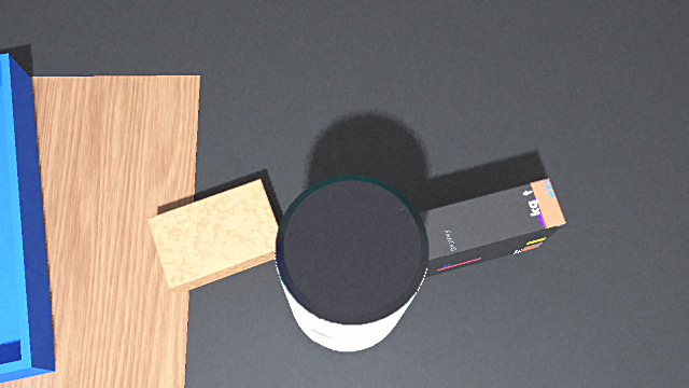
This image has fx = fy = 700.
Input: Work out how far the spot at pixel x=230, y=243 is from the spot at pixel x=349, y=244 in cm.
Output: 12.2
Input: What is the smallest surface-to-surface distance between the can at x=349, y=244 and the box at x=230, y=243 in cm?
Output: 1.0
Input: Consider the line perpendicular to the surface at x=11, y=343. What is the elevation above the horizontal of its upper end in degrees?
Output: 90
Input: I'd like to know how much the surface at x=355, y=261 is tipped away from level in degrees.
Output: 0
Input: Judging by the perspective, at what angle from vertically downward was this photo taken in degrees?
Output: 18
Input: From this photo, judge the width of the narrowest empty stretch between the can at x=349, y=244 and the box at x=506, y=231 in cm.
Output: 0.6
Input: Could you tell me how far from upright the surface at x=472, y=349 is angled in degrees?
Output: 90
